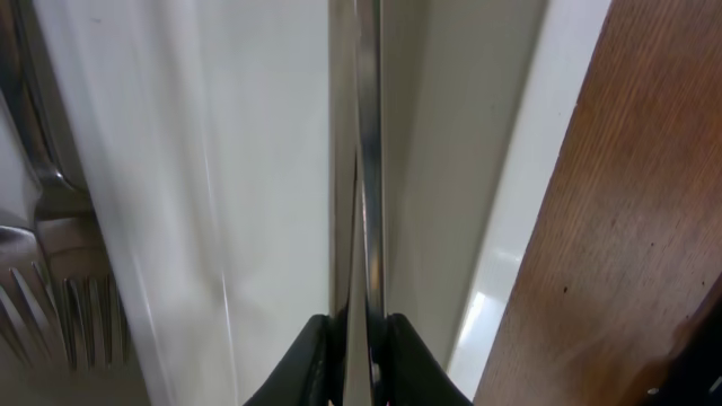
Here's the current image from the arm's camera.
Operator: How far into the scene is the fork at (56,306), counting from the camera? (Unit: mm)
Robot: roughly 137 millimeters
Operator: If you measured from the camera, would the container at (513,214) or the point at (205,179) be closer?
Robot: the point at (205,179)
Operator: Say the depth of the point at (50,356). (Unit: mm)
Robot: roughly 147 millimeters
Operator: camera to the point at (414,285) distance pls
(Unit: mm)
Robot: roughly 178 millimeters
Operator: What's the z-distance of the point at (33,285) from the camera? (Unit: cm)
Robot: roughly 13.1 centimeters
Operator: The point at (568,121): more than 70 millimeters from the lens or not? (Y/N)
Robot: Y
